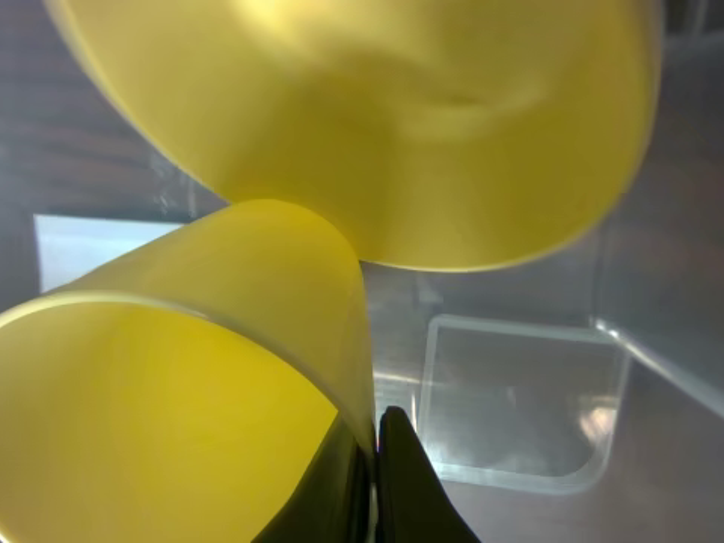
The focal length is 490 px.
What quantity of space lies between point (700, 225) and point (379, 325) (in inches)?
4.83

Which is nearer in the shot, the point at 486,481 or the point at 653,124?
the point at 653,124

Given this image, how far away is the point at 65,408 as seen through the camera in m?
0.110

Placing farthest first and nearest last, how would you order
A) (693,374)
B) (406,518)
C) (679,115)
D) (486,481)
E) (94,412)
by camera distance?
(486,481), (693,374), (679,115), (94,412), (406,518)

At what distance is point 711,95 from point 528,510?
0.572ft

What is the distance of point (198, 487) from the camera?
0.405ft

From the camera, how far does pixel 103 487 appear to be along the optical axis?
111 millimetres

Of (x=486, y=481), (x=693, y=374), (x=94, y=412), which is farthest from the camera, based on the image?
(x=486, y=481)

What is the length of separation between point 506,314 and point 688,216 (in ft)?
0.240

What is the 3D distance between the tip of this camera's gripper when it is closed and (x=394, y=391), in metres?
0.108

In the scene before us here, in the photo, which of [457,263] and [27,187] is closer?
[457,263]

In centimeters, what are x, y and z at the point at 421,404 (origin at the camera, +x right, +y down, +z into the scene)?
(2.5, 5.5, 20.2)

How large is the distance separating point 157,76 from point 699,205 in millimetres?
198

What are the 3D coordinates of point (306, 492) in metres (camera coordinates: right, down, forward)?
(-0.008, 0.030, 0.067)

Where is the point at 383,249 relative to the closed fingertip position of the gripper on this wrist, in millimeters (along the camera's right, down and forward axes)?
(7, -42, 85)

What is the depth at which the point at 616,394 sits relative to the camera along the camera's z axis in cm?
19.1

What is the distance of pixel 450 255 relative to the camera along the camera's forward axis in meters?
0.177

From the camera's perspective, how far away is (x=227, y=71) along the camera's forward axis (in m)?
0.173

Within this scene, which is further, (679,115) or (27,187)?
(27,187)

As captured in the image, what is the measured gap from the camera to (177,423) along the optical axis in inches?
5.14

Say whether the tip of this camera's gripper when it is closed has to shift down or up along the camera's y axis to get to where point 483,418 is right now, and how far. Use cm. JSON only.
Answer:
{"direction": "down", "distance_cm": 2.6}

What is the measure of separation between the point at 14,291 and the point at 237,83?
13.6cm

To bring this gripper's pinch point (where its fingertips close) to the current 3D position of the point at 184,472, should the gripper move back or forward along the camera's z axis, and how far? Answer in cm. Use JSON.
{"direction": "forward", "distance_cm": 2.9}

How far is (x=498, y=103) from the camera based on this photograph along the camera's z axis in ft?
0.530

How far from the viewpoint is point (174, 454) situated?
0.126 metres

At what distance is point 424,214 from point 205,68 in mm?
93

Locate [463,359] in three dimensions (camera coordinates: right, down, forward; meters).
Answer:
(0.041, 0.035, 0.195)
